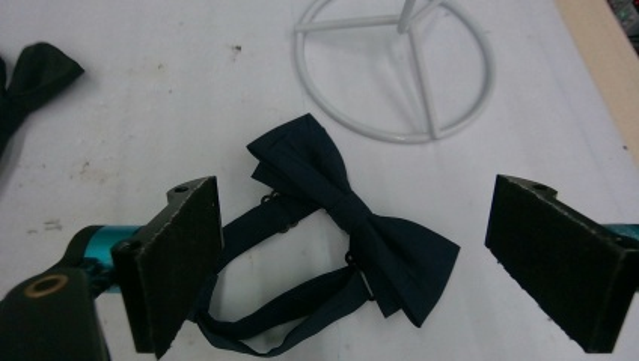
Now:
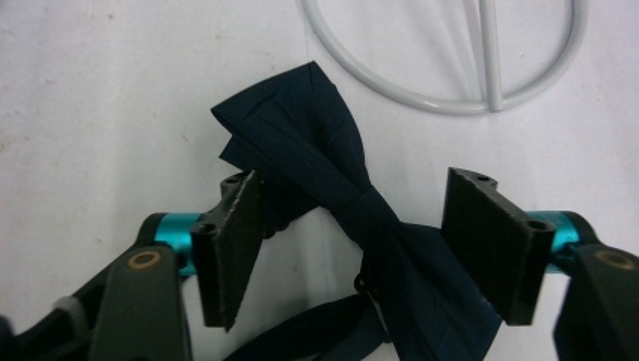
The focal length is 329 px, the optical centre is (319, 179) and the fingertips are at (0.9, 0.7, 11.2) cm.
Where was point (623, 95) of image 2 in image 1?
[527, 124]
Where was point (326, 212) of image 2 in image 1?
[324, 211]
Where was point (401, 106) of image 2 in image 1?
[371, 139]
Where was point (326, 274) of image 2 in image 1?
[325, 255]
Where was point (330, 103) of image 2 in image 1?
[322, 139]
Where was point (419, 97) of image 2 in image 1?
[383, 132]
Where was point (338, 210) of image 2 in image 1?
[330, 209]
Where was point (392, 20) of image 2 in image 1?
[362, 83]
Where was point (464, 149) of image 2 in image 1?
[417, 166]
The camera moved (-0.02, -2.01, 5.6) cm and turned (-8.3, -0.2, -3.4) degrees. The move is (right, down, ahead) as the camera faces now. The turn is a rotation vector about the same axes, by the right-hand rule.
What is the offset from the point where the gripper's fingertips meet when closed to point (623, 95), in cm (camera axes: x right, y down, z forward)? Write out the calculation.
In image 1: (527, 124)
Lens distortion: small
With the camera's turn undone = (527, 124) rotated by (8.3, 0.2, 3.4) degrees = (540, 86)
Shift in x = 540 - 623 = -83 px
Pixels from centre = 540 - 319 = 221 px
Depth = (focal length * move right - pixels from centre * move ahead) / shift = (329 * (-0.02) - 221 * 5.6) / (-83) = (-6.58 - 1237.6) / (-83) = -1244.18 / (-83) = 15.0 cm
Right of the camera ~ 14.0 cm
Down from the camera ~ -3.9 cm
From the fingertips = (right, down, depth) - fingertips = (14.0, -3.9, 15.0) - (0.9, 0.7, 11.2) = (13.1, -4.6, 3.8) cm
Is that point where the fingertips would close? no
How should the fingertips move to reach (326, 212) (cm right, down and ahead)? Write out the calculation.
In image 1: (324, 211)
Lens distortion: small
With the camera's turn undone = (324, 211) rotated by (8.3, 0.2, 3.4) degrees = (325, 164)
Shift in y = 164 - 212 = -48 px
Pixels from centre = 164 - 179 = -15 px
Depth = (focal length * move down - pixels from centre * move ahead) / shift = (329 * (-2.01) - (-15) * 5.6) / (-48) = (-661.29 - (-84)) / (-48) = -577.29 / (-48) = 12.0 cm
Right of the camera = (x - centre x) * depth / focal length = (326 - 319) * 12.0 / 329 = 0.3 cm
Down from the camera = (y - centre y) * depth / focal length = (212 - 179) * 12.0 / 329 = 1.2 cm
From the fingertips = (right, down, depth) - fingertips = (0.3, 1.2, 12.0) - (0.9, 0.7, 11.2) = (-0.6, 0.5, 0.8) cm
Is that point where the fingertips would close? maybe
